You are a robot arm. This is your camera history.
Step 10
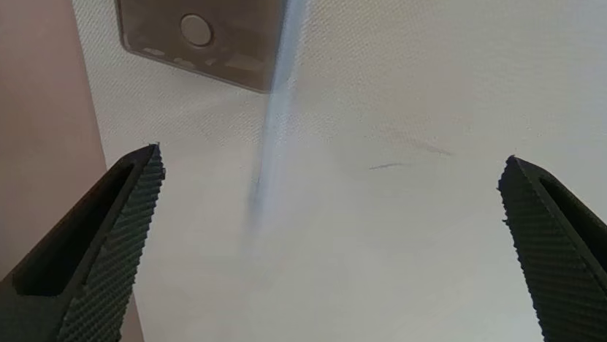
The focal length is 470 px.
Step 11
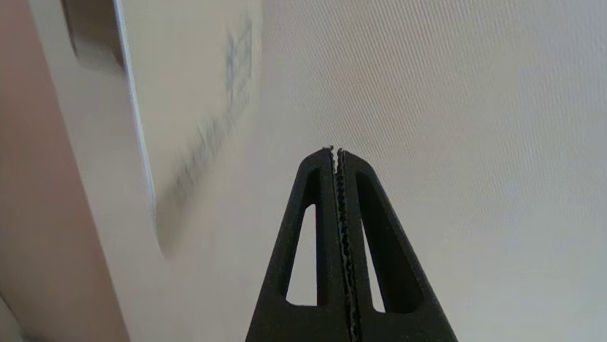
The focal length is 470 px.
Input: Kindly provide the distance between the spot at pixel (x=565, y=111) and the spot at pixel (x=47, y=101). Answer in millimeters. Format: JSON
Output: {"answer_mm": 398}
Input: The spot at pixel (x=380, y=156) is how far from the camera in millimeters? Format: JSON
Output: {"answer_mm": 277}
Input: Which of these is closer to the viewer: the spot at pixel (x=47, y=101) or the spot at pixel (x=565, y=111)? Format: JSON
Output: {"answer": "spot at pixel (x=565, y=111)"}
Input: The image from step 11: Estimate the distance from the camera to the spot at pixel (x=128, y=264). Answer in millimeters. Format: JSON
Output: {"answer_mm": 506}
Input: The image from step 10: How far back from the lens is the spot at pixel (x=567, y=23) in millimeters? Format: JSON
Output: {"answer_mm": 185}
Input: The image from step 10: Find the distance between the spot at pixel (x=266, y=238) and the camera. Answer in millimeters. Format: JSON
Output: {"answer_mm": 353}
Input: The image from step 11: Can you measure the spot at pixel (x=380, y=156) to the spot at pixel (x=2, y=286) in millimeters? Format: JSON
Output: {"answer_mm": 808}
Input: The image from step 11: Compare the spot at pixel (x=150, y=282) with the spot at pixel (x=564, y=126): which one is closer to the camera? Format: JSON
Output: {"answer": "spot at pixel (x=564, y=126)"}
